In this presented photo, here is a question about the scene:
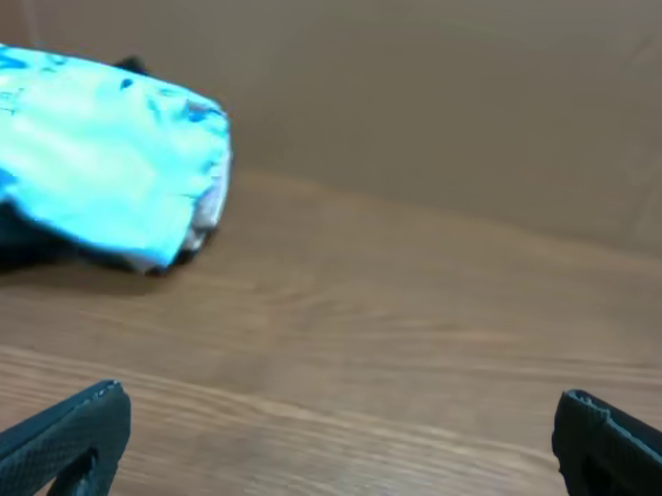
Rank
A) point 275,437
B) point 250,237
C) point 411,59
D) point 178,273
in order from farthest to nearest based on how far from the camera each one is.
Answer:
1. point 411,59
2. point 250,237
3. point 178,273
4. point 275,437

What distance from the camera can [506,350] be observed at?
38.4 cm

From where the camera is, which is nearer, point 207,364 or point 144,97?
point 207,364

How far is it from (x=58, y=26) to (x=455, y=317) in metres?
0.57

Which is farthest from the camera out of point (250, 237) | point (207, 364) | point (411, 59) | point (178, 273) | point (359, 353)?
point (411, 59)

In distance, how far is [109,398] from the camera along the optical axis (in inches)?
3.55

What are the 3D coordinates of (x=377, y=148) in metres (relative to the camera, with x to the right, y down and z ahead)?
(0.061, -0.130, 0.583)

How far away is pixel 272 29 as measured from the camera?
20.52 inches

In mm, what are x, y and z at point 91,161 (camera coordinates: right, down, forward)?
(-179, -65, 341)

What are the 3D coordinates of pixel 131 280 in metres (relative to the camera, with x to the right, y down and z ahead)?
(-0.166, 0.027, 0.379)

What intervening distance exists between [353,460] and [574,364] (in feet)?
0.76

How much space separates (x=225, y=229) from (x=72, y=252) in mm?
143

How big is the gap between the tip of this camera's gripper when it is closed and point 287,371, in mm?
236

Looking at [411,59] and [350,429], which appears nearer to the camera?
[350,429]

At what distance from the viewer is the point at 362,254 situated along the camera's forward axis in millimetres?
483

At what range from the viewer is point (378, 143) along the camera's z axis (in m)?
0.58

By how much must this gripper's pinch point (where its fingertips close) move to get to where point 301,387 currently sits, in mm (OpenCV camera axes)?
(-23, 63, 217)

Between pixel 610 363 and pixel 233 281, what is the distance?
346 mm

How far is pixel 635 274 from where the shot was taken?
55.7cm

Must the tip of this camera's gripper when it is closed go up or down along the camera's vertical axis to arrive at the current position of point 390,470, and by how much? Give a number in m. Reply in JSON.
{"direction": "down", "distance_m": 0.101}

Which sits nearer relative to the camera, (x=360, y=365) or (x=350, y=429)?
(x=350, y=429)

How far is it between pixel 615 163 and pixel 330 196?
1.220 feet

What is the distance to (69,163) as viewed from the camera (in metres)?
0.33

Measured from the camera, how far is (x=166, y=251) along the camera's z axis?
0.35m

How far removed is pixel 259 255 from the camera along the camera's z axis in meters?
0.45

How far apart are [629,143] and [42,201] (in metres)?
0.63

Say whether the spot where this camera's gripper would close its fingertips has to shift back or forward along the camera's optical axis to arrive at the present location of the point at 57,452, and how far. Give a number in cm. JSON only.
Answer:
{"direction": "back", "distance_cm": 2.1}
